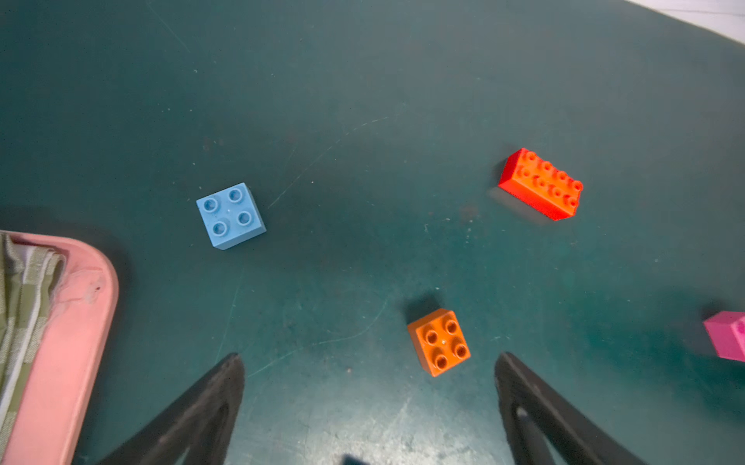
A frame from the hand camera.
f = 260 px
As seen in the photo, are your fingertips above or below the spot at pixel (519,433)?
above

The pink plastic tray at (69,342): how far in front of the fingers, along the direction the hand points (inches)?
1.9

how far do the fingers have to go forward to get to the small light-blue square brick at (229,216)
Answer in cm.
9.9

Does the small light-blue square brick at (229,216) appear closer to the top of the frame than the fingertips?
yes

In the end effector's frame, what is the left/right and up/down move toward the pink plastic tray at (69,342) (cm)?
18.1 left, 4.1 down

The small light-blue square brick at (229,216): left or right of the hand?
left

